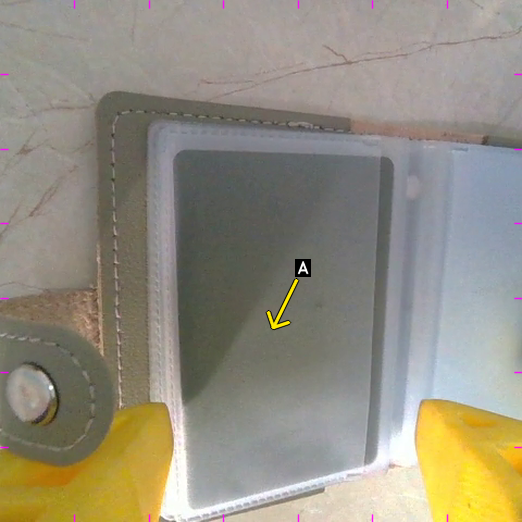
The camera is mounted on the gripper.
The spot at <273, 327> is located 2 centimetres from the end effector's fingertips.
